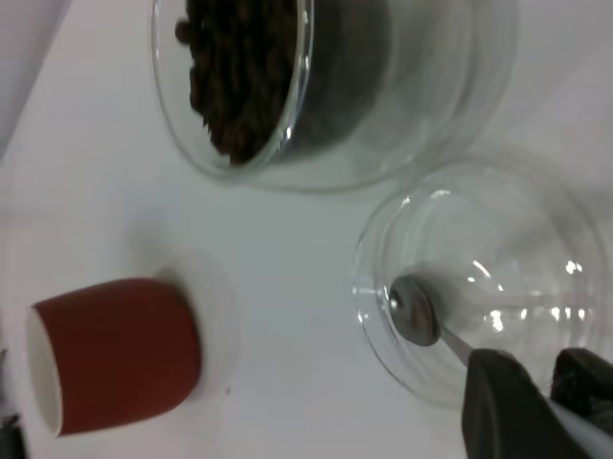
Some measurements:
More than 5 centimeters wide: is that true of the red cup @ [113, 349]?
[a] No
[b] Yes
b

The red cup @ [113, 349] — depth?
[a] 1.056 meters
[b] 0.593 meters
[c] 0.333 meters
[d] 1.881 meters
c

